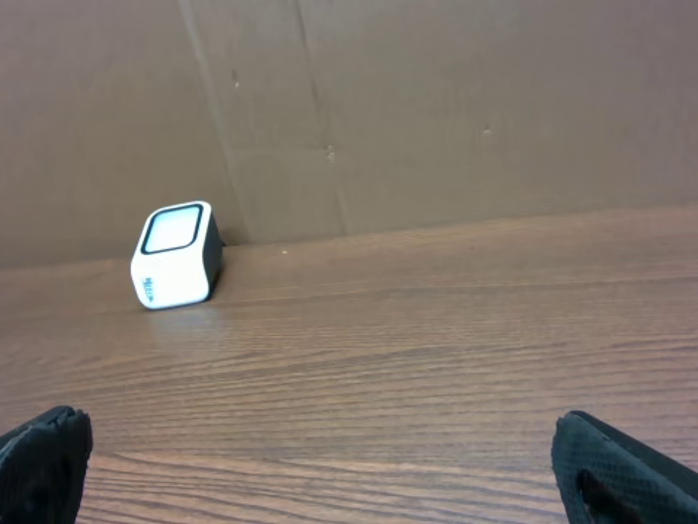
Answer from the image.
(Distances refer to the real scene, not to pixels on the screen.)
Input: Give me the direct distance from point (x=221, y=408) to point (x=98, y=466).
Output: ~10.0 cm
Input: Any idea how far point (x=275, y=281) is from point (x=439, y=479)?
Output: ~33.9 cm
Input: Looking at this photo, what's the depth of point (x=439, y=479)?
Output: ~29.3 cm
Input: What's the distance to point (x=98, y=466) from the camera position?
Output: ~35.1 cm
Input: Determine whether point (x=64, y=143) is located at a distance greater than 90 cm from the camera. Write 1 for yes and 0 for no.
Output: 0
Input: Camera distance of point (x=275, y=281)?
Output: ~57.9 cm
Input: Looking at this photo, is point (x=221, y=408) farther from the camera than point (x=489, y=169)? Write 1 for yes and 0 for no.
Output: 0
